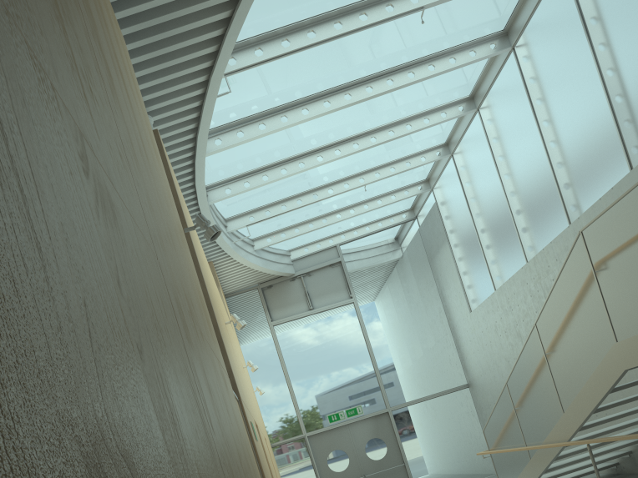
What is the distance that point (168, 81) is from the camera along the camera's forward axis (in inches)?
298

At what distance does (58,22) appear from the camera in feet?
4.86

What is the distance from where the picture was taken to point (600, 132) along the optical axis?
28.6ft

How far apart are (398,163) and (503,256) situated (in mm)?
2698

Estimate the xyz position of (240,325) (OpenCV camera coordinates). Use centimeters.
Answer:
(-85, 91, 765)

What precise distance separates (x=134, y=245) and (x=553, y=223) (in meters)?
9.52

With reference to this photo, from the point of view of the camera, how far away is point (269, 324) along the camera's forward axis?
1605 centimetres

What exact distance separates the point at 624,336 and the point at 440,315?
34.6 ft

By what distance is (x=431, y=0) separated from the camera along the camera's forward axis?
8.68m

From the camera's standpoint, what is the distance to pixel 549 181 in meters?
10.2

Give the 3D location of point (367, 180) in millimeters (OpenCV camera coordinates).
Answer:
(870, -992, 13553)

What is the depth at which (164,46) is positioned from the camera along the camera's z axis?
694 centimetres

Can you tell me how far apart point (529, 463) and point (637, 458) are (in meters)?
1.66

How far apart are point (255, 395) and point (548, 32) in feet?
30.7

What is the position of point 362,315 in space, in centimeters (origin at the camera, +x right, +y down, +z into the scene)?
(97, 170, 1626)

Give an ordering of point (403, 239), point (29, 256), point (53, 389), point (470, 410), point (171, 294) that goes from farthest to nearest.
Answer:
point (403, 239) > point (470, 410) > point (171, 294) > point (29, 256) > point (53, 389)

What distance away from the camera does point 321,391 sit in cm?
1566

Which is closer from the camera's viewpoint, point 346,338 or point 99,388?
point 99,388

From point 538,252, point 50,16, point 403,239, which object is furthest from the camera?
point 403,239

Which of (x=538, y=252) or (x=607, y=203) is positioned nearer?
(x=607, y=203)

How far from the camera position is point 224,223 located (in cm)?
1298

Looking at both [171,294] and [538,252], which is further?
[538,252]

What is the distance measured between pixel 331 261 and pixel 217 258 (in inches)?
153
